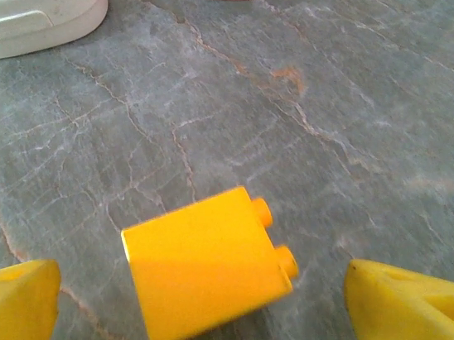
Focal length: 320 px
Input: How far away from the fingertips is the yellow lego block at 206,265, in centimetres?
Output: 0.9
